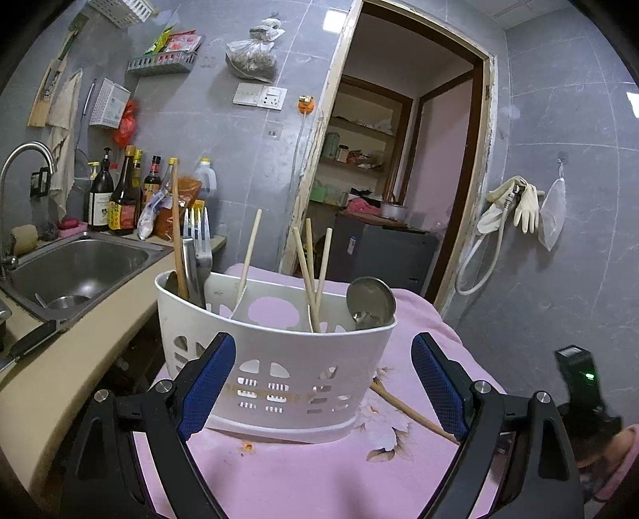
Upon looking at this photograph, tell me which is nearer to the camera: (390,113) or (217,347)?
(217,347)

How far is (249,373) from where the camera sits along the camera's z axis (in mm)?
151

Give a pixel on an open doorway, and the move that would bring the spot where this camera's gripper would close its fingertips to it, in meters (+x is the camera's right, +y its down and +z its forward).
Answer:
(399, 180), offset (0.690, -0.812, 1.835)

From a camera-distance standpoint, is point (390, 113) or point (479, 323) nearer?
point (479, 323)

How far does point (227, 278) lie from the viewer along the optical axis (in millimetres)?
203

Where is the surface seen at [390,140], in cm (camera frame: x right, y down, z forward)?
(64.0, -118.6, 197.7)

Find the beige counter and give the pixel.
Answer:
(60, 383)

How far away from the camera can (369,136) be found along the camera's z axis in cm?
200.5

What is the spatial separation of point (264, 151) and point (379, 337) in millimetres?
749

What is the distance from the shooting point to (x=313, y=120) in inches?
28.29

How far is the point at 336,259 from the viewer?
61.45 inches

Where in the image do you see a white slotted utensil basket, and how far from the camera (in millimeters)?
(280, 359), 148 millimeters

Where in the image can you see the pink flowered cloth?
[320,479]

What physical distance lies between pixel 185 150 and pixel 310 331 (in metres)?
0.80

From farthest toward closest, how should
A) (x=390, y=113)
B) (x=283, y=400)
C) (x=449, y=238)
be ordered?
(x=390, y=113) → (x=449, y=238) → (x=283, y=400)

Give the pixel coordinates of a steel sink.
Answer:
(80, 272)

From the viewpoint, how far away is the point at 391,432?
21.0cm

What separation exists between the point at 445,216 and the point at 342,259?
681 millimetres

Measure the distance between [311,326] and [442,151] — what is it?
5.509ft

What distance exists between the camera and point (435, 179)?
4.850ft

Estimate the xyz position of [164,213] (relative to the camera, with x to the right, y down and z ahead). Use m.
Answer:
(-0.463, -0.164, 0.606)

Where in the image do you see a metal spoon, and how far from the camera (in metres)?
(372, 300), 0.195 metres

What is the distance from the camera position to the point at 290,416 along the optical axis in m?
0.17
